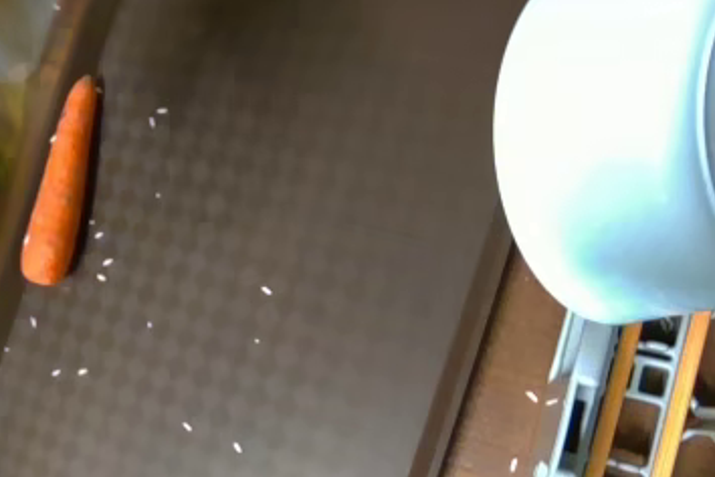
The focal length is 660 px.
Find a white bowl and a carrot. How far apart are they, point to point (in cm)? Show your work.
White bowl: pixel (683, 118), depth ≈ 15.8 cm
Carrot: pixel (59, 203), depth ≈ 39.8 cm
Offset across the image ≈ 23.8 cm
Depth offset = 39.8 - 15.8 = 24.0 cm
Total distance = √(offset across the image² + depth offset²) = √(23.8² + 24.0²) = 33.8 cm
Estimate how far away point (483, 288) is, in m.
0.33
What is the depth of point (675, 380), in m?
0.28
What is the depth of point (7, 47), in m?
0.42
